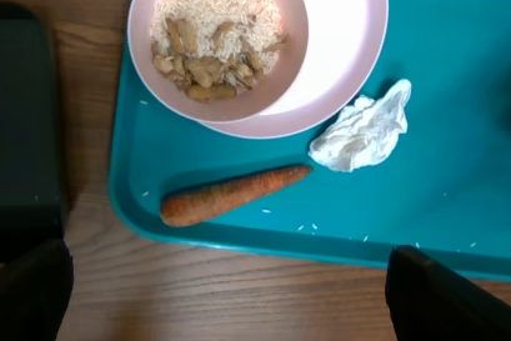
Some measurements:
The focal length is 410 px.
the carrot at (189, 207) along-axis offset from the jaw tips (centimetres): 18.5
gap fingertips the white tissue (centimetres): 24.6
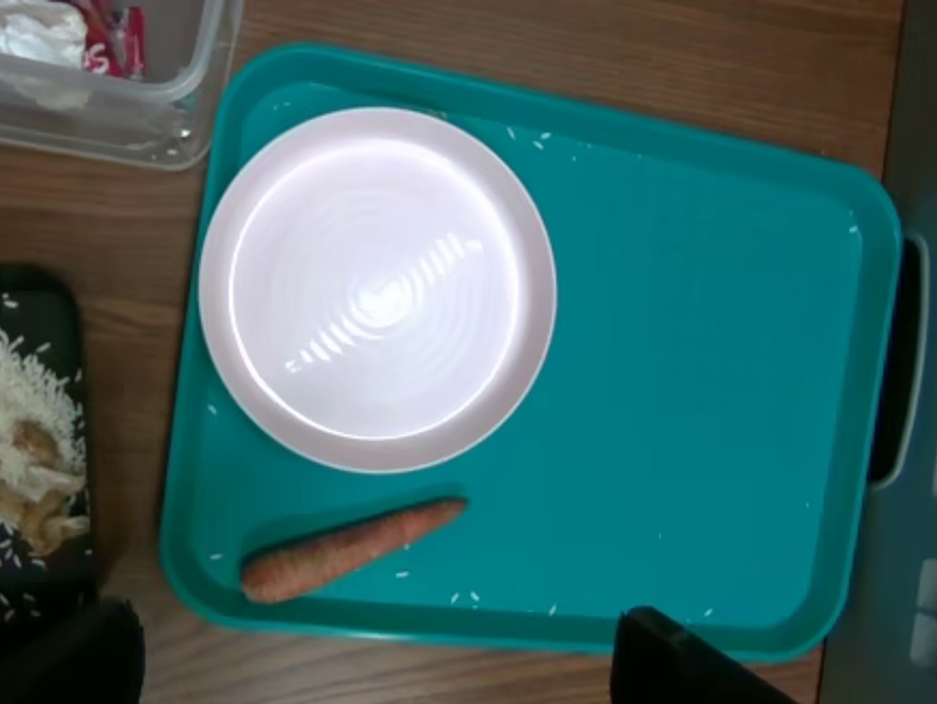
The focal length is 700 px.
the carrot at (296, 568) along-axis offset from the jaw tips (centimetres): 20.9
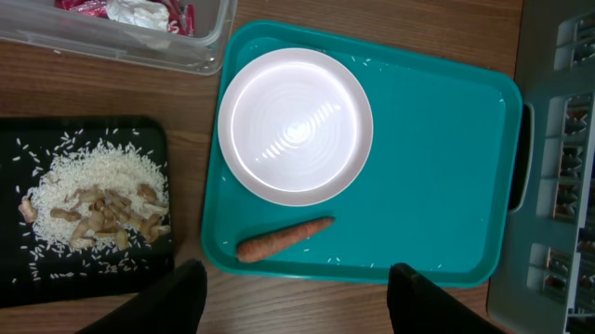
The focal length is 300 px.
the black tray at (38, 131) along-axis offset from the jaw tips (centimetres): 23.4
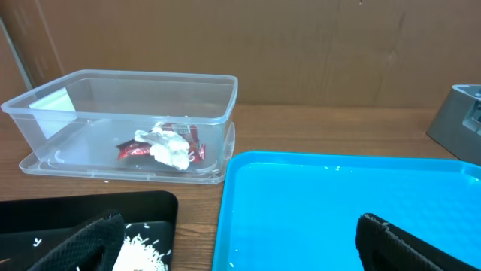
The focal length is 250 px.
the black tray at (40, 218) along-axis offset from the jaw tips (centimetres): 13.1
